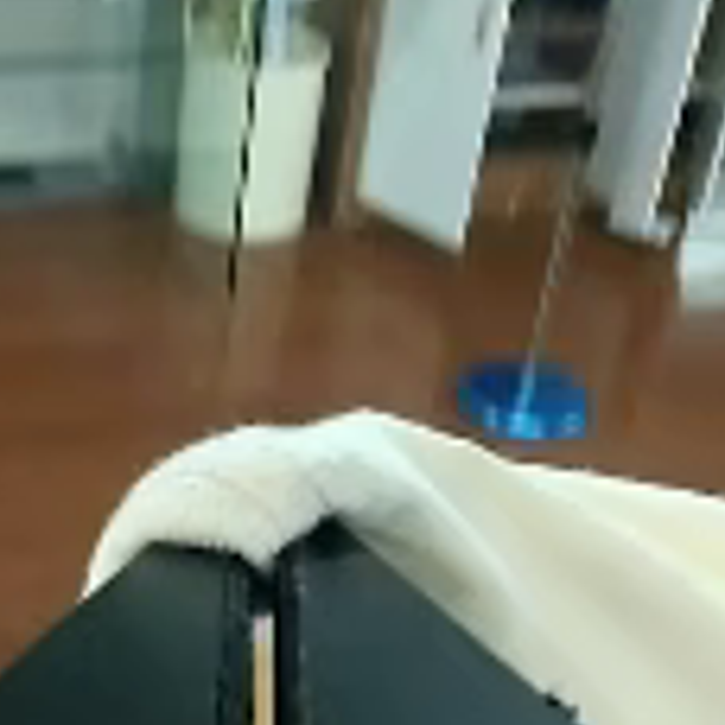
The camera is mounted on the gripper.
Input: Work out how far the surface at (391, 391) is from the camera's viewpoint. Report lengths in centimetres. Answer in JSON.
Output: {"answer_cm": 263.0}
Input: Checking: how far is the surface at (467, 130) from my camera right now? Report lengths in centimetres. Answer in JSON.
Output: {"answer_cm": 289.6}
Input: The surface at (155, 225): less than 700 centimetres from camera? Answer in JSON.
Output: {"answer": true}
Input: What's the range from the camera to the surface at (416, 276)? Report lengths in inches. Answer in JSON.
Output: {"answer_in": 118.2}
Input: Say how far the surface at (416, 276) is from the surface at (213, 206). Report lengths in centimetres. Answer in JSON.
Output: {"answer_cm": 43.2}
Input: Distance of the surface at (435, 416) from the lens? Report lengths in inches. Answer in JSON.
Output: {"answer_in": 101.4}
